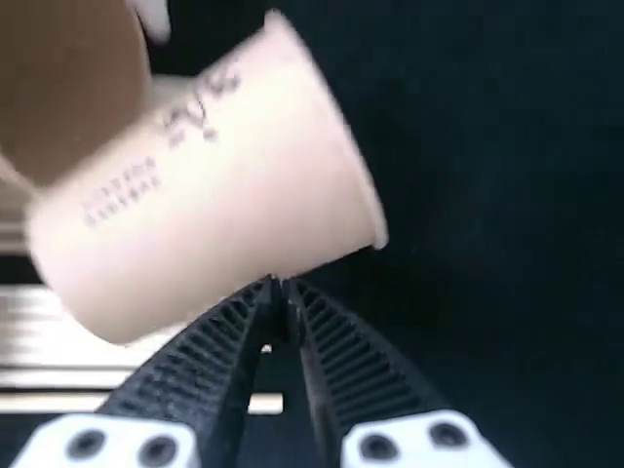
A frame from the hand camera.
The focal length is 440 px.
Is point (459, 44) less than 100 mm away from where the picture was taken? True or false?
false

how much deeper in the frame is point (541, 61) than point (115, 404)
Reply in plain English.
My estimate is 97 mm.

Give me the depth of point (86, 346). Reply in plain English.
Depth: 170 mm.

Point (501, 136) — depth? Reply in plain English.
180 mm or so.

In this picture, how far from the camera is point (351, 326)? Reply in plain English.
I'd estimate 109 mm.

